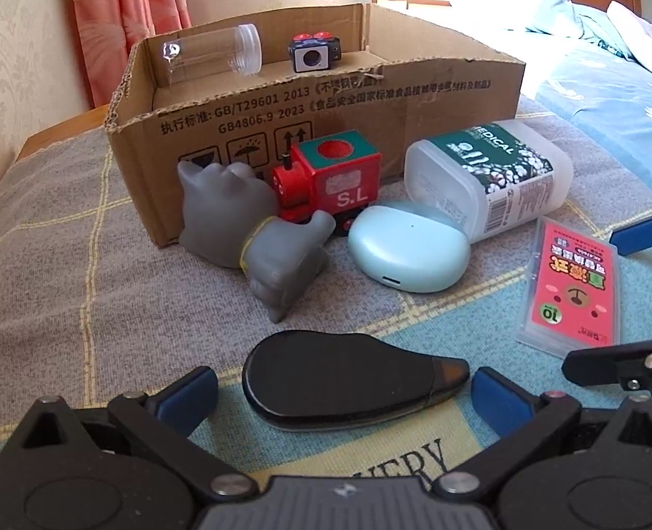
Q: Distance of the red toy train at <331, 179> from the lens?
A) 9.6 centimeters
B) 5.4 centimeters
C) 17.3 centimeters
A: C)
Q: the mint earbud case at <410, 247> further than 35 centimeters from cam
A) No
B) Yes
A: A)
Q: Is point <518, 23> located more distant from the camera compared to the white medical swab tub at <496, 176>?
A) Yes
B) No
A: A)
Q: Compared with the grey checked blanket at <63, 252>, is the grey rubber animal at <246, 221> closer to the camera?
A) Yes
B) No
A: A)
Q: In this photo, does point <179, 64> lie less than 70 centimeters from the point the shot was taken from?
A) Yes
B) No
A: A)
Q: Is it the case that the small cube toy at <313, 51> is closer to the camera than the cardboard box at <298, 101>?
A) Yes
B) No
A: B)
